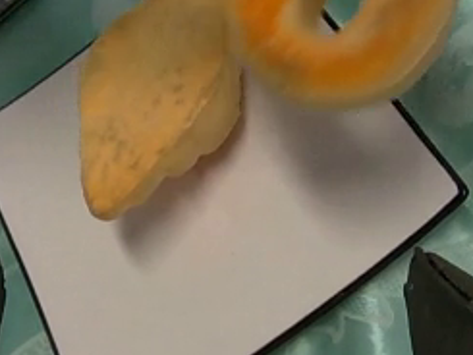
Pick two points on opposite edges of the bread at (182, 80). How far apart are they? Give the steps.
Real size ≈ 7.9 cm
Endpoints: (80, 80), (240, 80)
Size in pixels = 240 − 80 = 160 px
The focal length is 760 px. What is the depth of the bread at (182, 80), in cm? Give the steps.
Depth = focal length × real size / size in pixels = 760 × 7.9 / 160 = 37.5 cm
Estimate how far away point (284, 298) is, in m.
0.35
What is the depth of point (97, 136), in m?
0.36
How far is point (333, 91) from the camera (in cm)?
27.0
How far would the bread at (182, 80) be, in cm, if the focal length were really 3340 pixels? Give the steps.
Depth = focal length × real size / size in pixels = 3340 × 7.9 / 160 = 164.9 cm
